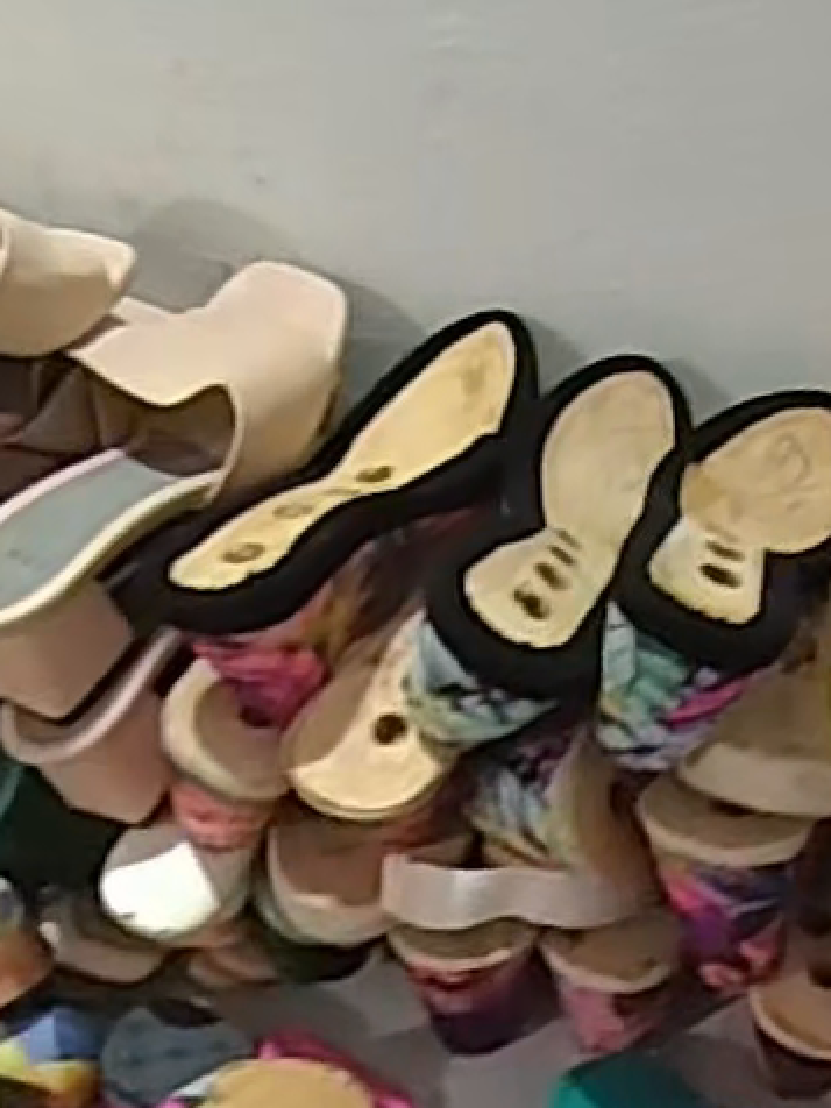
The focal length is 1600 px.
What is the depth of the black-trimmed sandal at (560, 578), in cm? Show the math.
Opposite edges: (643, 356), (612, 747)
True size ≈ 15.4 cm
Apparent size = sqrt((643 - 612)^2 + (747 - 356)^2) = 392 px
Depth = focal length * true size / apparent size = 1600 * 15.4 / 392 = 62.9 cm
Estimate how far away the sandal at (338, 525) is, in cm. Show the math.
Opposite edges: (516, 316), (198, 658)
True size ≈ 19.4 cm
Apparent size = sqrt((516 - 198)^2 + (658 - 316)^2) = 467 px
Depth = focal length * true size / apparent size = 1600 * 19.4 / 467 = 66.5 cm
